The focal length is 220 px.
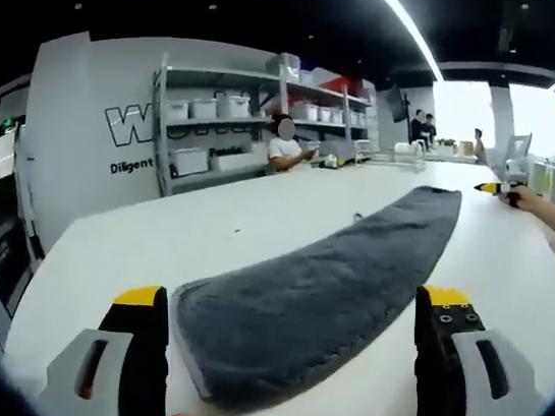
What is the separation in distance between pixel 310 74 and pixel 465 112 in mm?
5038

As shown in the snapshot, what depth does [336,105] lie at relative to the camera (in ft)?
13.554

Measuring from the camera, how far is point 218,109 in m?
2.180

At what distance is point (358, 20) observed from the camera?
7.065 feet

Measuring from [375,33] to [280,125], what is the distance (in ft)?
8.727

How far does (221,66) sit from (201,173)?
162.2cm

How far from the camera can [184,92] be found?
2216mm

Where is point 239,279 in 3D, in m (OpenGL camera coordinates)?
(-0.044, -0.083, -0.239)

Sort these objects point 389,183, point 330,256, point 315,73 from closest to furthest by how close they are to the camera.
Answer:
point 330,256
point 389,183
point 315,73

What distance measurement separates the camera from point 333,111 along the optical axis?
10.700 feet

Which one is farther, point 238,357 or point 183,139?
point 183,139

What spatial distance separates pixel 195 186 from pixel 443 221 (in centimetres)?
257.1

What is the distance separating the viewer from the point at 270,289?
0.218 meters

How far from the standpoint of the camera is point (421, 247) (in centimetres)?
25.6

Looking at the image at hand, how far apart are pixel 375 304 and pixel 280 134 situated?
2231 mm

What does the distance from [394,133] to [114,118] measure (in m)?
6.226

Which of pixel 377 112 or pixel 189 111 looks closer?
pixel 189 111

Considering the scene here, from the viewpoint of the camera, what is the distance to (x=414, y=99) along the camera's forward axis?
496.8cm

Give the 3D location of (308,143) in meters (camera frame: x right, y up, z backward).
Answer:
(0.477, 1.010, -3.283)

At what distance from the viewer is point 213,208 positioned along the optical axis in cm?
62.3

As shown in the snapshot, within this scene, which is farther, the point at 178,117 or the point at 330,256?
the point at 178,117

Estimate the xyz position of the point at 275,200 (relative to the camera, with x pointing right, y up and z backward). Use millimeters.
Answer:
(-6, 21, -641)

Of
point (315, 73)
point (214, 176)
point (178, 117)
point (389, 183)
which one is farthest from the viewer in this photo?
point (315, 73)
